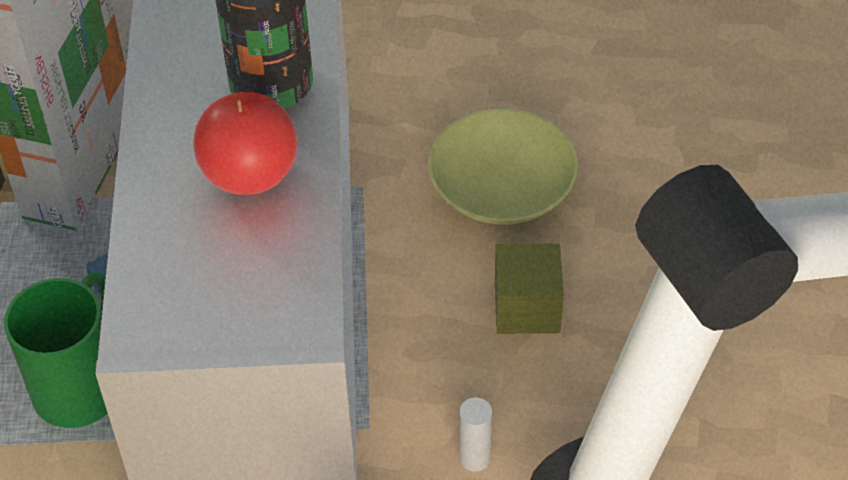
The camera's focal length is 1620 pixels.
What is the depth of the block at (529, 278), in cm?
145.6
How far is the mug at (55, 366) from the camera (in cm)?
142.2
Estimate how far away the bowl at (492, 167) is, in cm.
153.3
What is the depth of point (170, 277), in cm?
121.7
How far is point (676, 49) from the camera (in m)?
1.670
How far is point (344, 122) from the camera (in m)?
1.596
